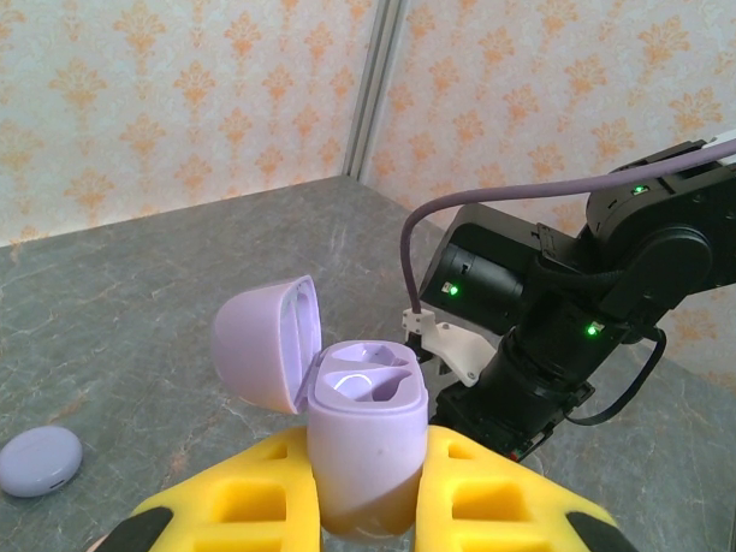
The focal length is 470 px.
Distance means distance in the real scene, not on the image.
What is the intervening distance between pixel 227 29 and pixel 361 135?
33.0 centimetres

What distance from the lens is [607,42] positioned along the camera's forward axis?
623 mm

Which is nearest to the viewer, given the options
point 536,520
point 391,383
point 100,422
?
point 536,520

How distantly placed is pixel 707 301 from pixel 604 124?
276 mm

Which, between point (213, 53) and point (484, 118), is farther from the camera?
point (484, 118)

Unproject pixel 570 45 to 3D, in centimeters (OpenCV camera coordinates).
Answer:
(27.8, -31.7, 65.2)

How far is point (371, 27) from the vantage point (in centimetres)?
80.2

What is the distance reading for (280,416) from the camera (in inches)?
16.07

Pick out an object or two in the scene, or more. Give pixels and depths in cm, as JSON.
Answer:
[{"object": "closed case", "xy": [37, 460], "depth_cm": 30.9}, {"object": "open lavender plastic charging case", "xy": [361, 408], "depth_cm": 7.1}]

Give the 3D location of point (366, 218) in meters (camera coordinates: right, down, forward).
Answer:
(-0.003, -0.093, 0.768)

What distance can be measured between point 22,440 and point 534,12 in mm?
762

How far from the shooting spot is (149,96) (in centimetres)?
57.7

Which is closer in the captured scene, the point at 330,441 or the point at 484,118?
the point at 330,441

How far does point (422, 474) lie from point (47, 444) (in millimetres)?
349

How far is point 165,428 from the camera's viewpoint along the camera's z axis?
371 mm

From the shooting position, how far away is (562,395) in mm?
300

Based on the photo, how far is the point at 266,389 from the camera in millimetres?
71

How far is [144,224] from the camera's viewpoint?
60.5 centimetres
